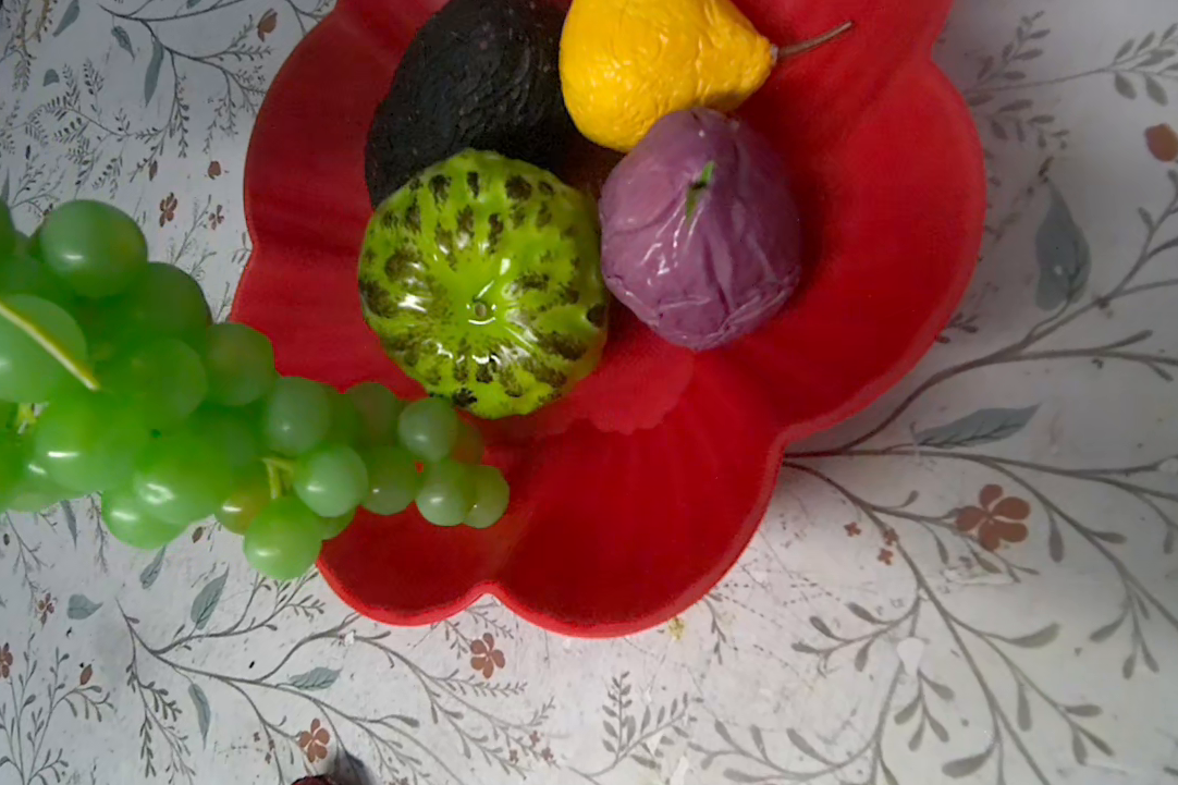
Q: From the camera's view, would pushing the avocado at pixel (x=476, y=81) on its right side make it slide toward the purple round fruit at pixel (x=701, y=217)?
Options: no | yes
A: no
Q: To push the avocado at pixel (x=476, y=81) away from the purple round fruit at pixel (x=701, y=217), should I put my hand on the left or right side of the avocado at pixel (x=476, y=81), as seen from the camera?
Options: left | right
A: right
